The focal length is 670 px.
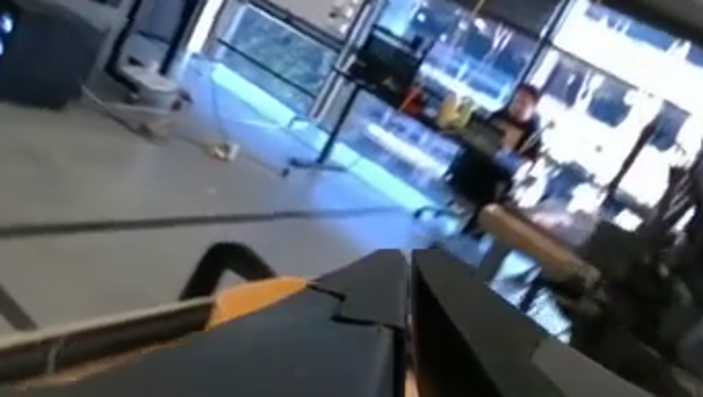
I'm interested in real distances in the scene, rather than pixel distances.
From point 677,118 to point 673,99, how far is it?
126 millimetres

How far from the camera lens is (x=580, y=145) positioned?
4.415m

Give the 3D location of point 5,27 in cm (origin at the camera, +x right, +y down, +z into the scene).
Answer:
(-160.4, -79.0, 301.5)

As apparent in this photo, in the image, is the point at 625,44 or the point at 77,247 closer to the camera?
the point at 77,247

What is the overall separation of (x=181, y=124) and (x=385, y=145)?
1531mm

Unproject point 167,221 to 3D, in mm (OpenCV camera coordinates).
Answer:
(-802, 96, 2901)

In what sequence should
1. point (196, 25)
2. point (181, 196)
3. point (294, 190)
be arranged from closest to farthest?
point (181, 196) < point (294, 190) < point (196, 25)

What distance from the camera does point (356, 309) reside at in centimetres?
8.2

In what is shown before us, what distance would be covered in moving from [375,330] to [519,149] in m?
4.492

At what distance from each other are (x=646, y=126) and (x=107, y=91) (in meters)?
3.376

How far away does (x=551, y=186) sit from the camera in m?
4.402

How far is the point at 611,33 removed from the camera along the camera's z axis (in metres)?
4.373

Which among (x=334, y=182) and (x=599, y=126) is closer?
(x=599, y=126)

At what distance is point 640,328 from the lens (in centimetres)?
46.0

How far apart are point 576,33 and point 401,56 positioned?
118.7cm

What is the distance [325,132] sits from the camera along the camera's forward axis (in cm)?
510.9

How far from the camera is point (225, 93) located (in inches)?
210.02

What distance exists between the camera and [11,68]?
3.107 m

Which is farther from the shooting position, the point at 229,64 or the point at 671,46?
the point at 229,64

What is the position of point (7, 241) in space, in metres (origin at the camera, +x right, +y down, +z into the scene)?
(-1.113, 0.138, 2.141)

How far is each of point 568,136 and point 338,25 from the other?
1867 millimetres

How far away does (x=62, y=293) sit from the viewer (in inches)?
80.72

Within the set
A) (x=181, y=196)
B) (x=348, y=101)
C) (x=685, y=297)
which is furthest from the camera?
(x=348, y=101)
